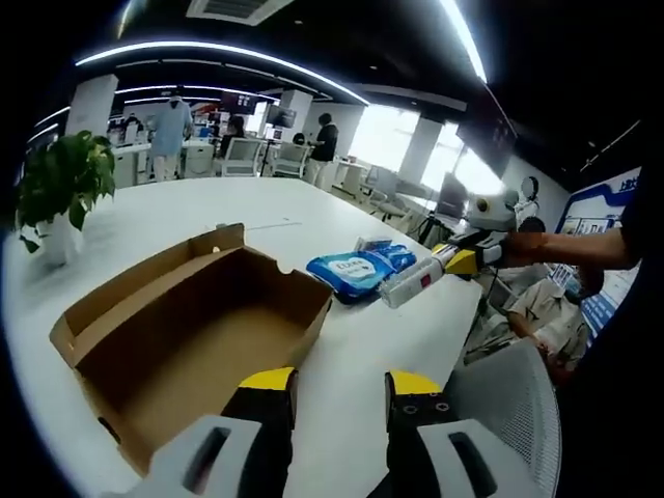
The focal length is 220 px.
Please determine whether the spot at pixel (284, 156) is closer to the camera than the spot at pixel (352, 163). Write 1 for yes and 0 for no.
1

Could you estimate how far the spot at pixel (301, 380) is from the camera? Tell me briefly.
It's roughly 24.9 centimetres from the lens.

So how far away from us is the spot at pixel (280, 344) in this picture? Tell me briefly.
I'd say 28.2 centimetres.

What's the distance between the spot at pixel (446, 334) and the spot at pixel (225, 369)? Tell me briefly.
About 41.4 centimetres.

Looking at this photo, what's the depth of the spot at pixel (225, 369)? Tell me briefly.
Estimated at 22.0 centimetres.

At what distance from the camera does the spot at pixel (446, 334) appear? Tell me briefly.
Somewhere near 41.5 centimetres.

